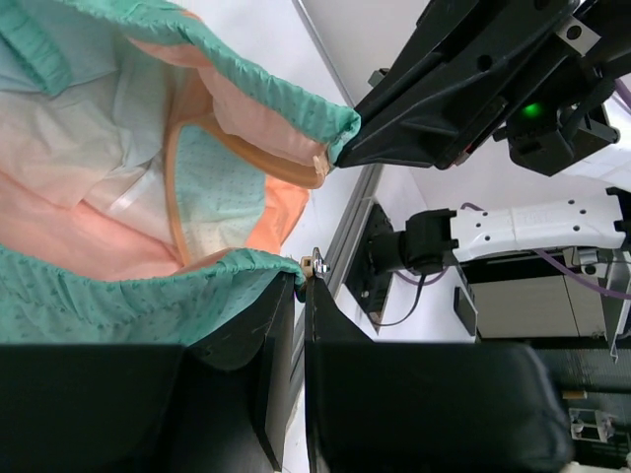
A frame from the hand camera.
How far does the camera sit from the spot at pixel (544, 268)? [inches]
125.4 inches

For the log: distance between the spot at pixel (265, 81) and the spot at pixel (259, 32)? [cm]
40.8 centimeters

